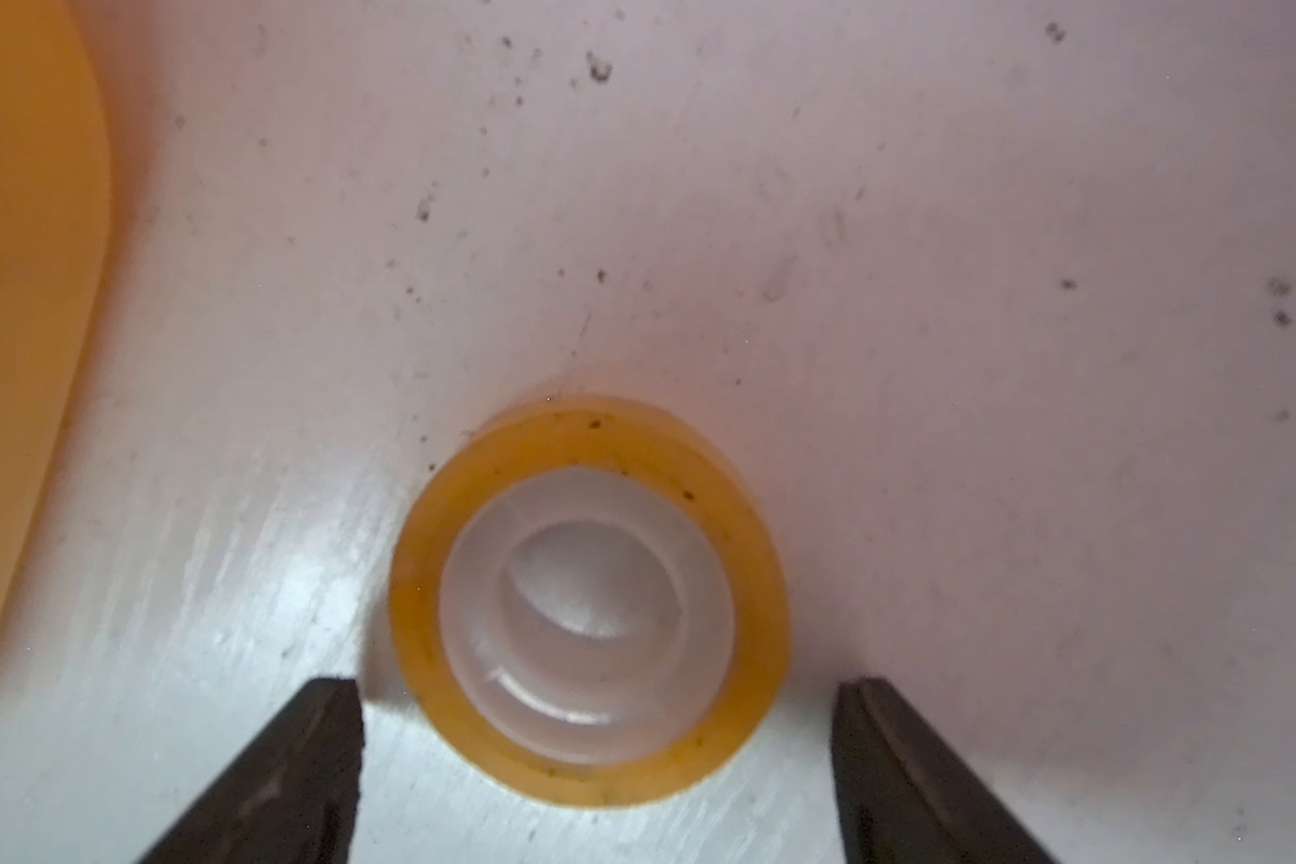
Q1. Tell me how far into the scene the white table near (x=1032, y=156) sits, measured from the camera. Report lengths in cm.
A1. 8 centimeters

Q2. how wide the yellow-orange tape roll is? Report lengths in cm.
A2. 5 centimeters

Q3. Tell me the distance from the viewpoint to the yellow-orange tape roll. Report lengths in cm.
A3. 9 centimeters

